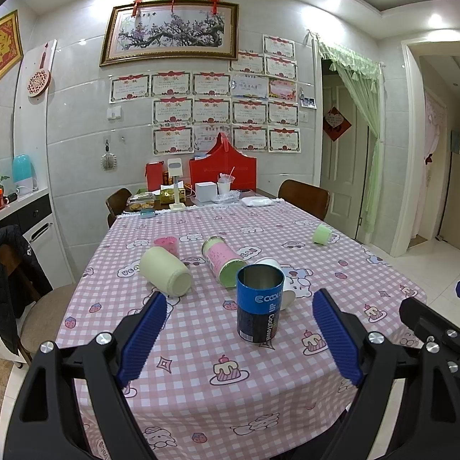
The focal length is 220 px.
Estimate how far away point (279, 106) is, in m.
1.445
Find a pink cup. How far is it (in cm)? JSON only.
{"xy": [166, 245], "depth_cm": 49.7}
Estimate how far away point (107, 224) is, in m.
1.378
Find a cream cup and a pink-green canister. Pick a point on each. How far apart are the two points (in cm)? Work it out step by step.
Cream cup: at (165, 270), depth ≈ 39.9 cm
Pink-green canister: at (224, 259), depth ≈ 43.9 cm
Difference across the image ≈ 11.2 cm
Depth difference = 43.9 - 39.9 = 4.0 cm
Straight-line distance = √(difference across the image² + depth difference²) = √(11.2² + 4.0²) = 11.9 cm
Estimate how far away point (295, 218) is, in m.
0.877
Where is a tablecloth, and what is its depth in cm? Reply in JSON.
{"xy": [201, 388], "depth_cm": 23.6}
